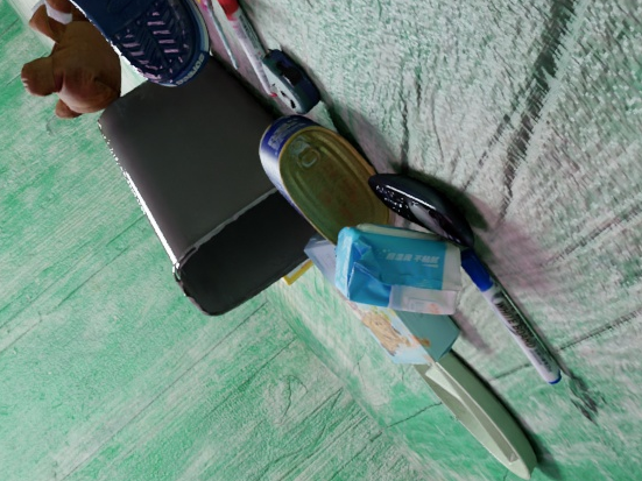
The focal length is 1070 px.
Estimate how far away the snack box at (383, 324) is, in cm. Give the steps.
Endpoints: (304, 250), (454, 343)
Actual size: about 18.7 cm
Size in the image = sqrt((454 - 304)^2 + (343 - 250)^2) = 176 px
Depth = focal length * actual size / size in the image = 1070 * 18.7 / 176 = 113.7 cm
